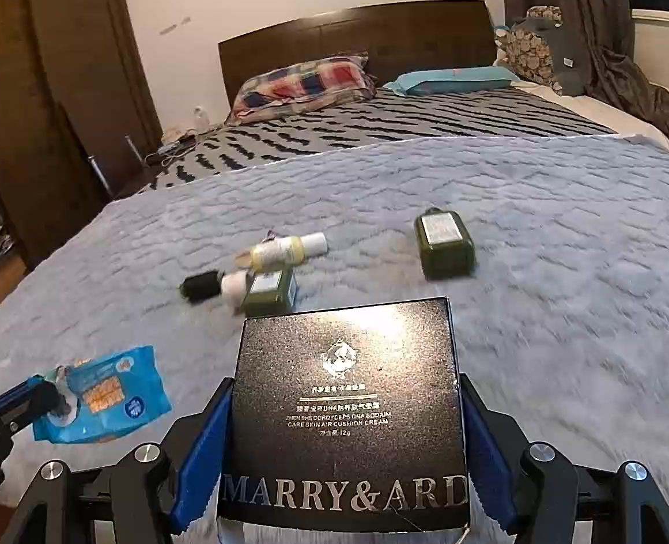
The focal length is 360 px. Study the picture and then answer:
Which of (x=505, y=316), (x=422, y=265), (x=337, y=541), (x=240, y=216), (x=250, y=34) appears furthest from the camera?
(x=250, y=34)

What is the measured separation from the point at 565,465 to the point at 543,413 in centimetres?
14.6

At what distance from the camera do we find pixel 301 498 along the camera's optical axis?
7.8cm

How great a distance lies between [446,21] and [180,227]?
176.1 cm

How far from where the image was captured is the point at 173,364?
29.1cm

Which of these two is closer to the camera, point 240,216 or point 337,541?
point 337,541

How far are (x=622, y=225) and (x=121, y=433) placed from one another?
1.708ft

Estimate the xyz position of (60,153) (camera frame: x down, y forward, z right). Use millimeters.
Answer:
(-575, 1215, -1267)

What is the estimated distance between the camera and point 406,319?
0.106 meters

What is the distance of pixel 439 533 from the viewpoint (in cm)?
14.8

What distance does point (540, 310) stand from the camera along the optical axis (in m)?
0.243

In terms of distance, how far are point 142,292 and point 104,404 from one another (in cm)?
28.2

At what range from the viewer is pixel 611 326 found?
8.35 inches

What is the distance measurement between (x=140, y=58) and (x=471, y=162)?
2.223m

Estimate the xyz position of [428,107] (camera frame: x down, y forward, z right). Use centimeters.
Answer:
(-56.3, 108.8, 31.4)

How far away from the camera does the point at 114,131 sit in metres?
1.524

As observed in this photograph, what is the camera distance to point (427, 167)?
544 millimetres

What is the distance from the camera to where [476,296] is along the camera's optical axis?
27.3cm

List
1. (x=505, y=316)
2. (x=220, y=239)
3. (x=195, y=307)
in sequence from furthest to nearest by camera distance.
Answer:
(x=220, y=239) → (x=195, y=307) → (x=505, y=316)

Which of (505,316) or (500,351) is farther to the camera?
(505,316)

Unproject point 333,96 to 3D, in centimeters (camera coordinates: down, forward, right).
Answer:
(-76.0, 140.6, -0.7)

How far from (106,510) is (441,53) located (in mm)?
2019

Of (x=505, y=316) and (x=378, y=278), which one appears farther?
(x=378, y=278)
